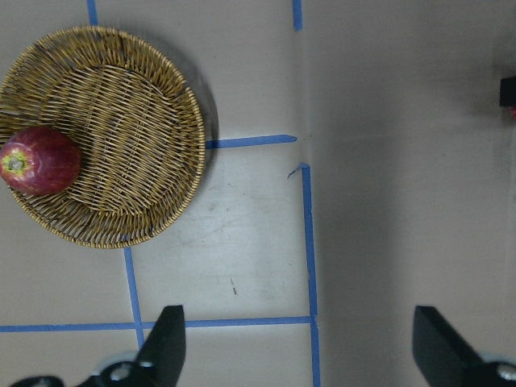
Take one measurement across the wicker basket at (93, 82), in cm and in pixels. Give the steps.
Physical span: about 24.5 cm
Edge pixels: (102, 27), (102, 247)
Span in the image = 247 - 27 = 220 px
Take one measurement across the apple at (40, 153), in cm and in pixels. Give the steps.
Physical span: about 7.4 cm
Edge pixels: (40, 126), (40, 194)
Span in the image = 194 - 126 = 68 px
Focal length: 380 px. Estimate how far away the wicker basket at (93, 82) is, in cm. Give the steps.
Depth = focal length * physical span / span in the image = 380 * 24.5 / 220 = 42.3 cm
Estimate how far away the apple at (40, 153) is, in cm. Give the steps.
Depth = focal length * physical span / span in the image = 380 * 7.4 / 68 = 41.4 cm
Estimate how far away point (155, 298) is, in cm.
49.9
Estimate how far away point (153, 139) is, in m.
0.449
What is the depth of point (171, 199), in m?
0.449
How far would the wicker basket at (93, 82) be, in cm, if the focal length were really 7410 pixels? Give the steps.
Depth = focal length * physical span / span in the image = 7410 * 24.5 / 220 = 825.2 cm
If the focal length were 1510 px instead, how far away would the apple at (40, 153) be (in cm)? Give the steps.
Depth = focal length * physical span / span in the image = 1510 * 7.4 / 68 = 164.3 cm
